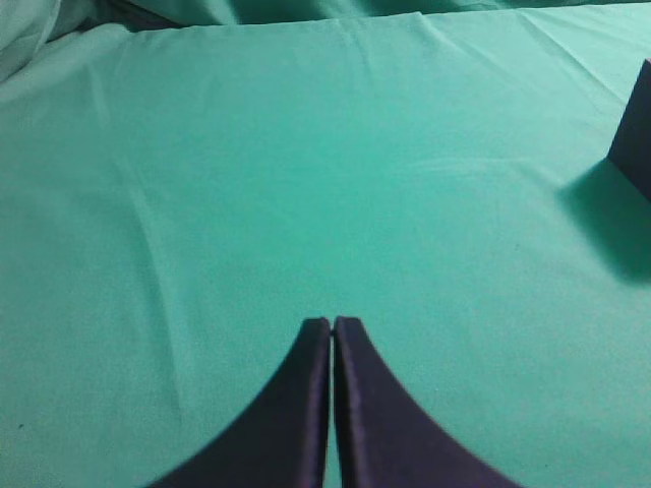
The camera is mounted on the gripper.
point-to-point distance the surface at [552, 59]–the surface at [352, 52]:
20.8 centimetres.
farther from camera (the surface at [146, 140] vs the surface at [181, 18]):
The surface at [181, 18].
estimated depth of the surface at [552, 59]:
52.1 centimetres.
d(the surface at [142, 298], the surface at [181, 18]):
45.1 centimetres.
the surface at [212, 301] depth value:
30.4 centimetres.
